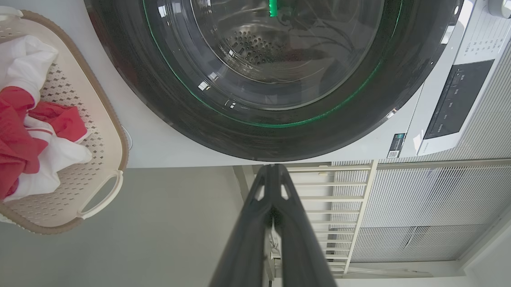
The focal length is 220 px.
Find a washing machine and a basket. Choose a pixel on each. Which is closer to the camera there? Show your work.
Washing machine: pixel (293, 68), depth ≈ 37.8 cm
Basket: pixel (48, 213), depth ≈ 31.7 cm
Depths: 31.7 < 37.8
Closer to the camera: basket
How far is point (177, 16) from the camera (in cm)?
32.7
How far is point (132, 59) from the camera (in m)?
0.31
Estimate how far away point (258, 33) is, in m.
0.36
